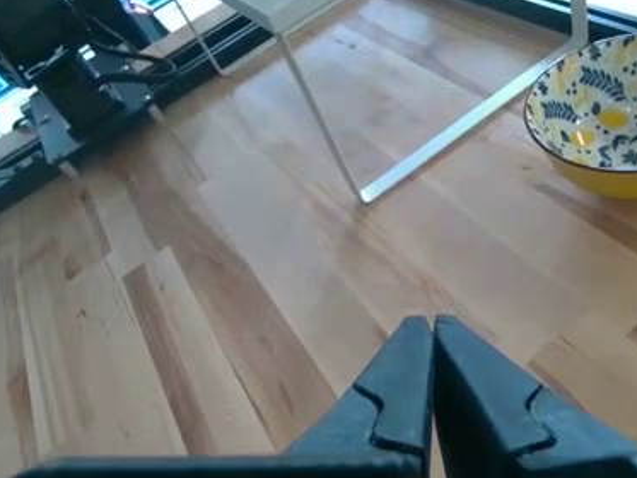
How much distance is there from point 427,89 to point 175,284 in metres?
0.259

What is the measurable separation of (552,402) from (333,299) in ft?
0.954

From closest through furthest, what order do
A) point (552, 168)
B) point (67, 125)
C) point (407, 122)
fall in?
1. point (552, 168)
2. point (407, 122)
3. point (67, 125)

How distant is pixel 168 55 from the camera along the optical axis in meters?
0.676

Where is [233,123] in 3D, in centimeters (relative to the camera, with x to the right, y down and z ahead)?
(-8.1, -11.2, 55.4)

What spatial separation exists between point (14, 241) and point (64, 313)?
150 millimetres

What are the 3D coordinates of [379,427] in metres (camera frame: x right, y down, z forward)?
(0.007, 0.022, 0.063)

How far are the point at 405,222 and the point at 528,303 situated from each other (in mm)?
107

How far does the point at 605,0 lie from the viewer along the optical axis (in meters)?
0.422

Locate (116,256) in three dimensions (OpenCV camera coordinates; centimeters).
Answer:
(-16.5, 1.5, 48.1)

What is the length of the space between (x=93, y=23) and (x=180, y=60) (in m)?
0.443

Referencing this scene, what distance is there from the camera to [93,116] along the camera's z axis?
1.993 feet

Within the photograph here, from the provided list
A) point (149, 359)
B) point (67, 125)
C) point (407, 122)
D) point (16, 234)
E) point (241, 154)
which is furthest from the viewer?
point (67, 125)

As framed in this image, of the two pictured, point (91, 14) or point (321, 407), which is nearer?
point (321, 407)

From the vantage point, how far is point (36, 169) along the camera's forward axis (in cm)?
61.0

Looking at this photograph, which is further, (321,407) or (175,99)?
(175,99)

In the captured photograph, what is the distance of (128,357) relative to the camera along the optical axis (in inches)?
15.65

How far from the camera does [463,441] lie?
0.077 metres

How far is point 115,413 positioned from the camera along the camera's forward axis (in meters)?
0.368

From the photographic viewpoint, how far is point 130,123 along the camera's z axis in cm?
61.4

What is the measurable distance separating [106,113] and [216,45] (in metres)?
0.142

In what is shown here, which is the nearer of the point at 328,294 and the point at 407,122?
the point at 328,294

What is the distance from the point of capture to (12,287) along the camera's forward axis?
51.2 cm
